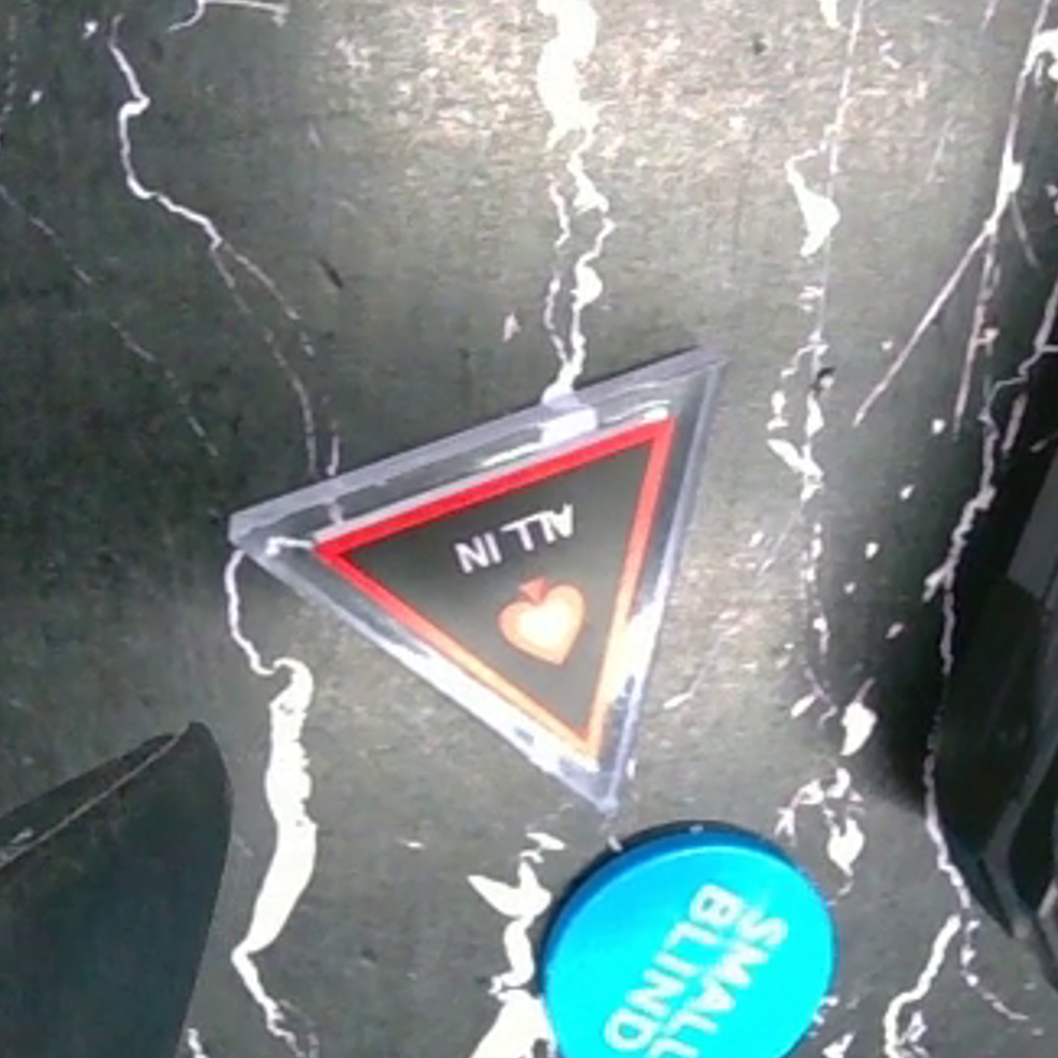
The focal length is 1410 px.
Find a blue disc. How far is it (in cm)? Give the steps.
Location: (691, 952)
Opposite edges: (561, 1049), (810, 883)
Size in pixels = sqrt((810 - 561)**2 + (1049 - 883)**2) = 299 px
Physical size ~ 4.9 cm
Distance = focal length * physical size / size in pixels = 1410 * 4.9 / 299 = 23.1 cm
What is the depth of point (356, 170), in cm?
18.5
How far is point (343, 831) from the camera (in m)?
0.215
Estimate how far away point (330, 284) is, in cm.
18.9
